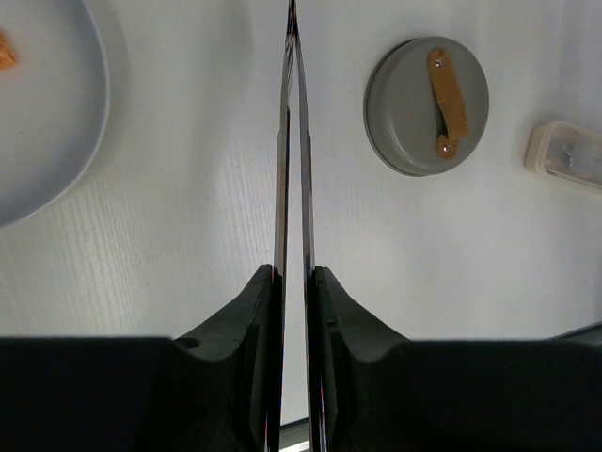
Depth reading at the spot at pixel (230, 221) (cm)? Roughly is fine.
27
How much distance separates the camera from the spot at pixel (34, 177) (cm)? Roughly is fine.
22
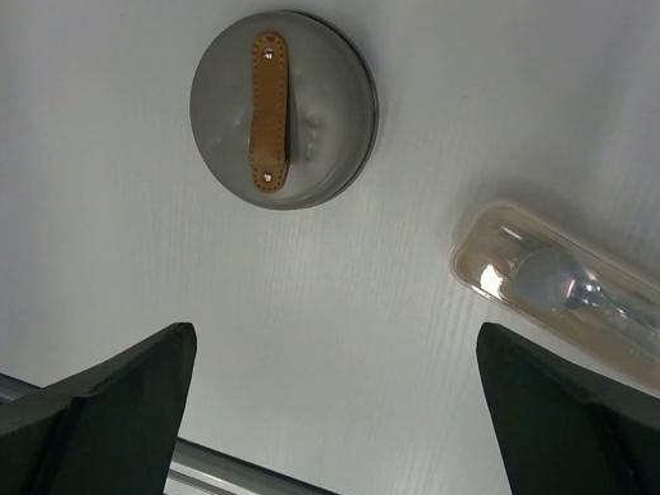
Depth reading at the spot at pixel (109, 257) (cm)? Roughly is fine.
37
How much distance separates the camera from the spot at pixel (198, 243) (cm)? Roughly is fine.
34
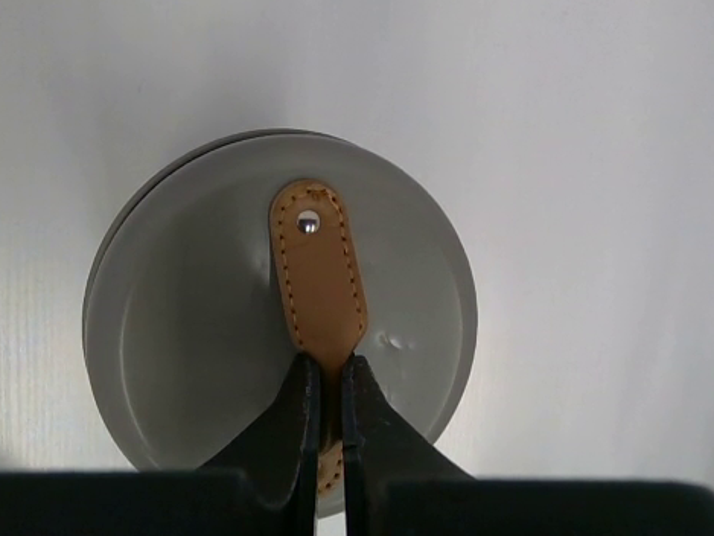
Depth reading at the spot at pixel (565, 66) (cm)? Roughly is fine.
37
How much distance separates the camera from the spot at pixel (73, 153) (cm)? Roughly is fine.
29
